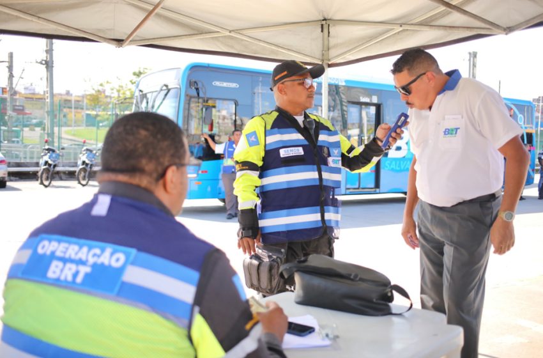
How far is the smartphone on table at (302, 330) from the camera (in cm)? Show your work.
Edges: (287, 324), (315, 331)
Actual span ≈ 9.7 cm
Span in pixels = √((315 − 287)² + (331 − 324)²) = 29 px
Focal length ≈ 520 px
Depth = focal length × actual span / span in pixels = 520 × 9.7 / 29 = 173.9 cm
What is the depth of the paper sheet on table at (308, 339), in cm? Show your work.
Edges: (282, 342), (331, 342)
Actual span ≈ 16.0 cm
Span in pixels = 331 − 282 = 49 px
Depth = focal length × actual span / span in pixels = 520 × 16.0 / 49 = 169.8 cm
